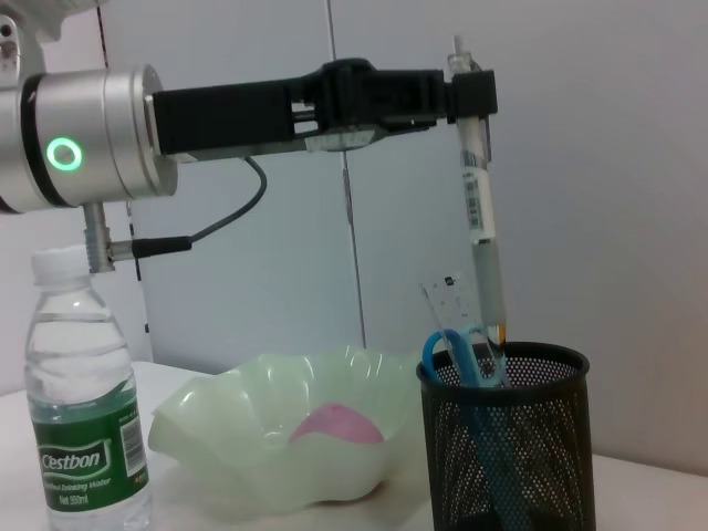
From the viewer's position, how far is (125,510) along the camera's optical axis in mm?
399

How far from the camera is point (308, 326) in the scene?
2.132 feet

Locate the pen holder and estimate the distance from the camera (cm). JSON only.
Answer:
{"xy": [506, 436], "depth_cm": 29.9}

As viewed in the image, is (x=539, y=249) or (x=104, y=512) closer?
(x=104, y=512)

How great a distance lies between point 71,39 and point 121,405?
0.590 metres

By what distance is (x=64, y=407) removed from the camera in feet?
1.244

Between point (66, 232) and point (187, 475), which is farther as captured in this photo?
point (66, 232)

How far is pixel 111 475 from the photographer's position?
0.390 metres

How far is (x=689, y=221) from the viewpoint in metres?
0.393

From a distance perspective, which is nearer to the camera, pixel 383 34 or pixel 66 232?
pixel 383 34

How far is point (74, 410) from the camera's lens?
38.0 cm

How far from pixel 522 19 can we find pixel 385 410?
30.2cm

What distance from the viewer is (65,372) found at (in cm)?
38.0

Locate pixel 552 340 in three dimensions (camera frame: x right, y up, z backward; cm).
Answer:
(13.3, -5.1, -47.0)

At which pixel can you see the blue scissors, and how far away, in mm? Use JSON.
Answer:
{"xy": [465, 356], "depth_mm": 345}

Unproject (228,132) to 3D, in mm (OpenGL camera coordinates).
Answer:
(-54, 54, -271)

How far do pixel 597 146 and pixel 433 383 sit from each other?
0.204m

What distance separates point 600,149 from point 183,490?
359mm

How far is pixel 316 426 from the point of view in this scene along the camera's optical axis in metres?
0.426
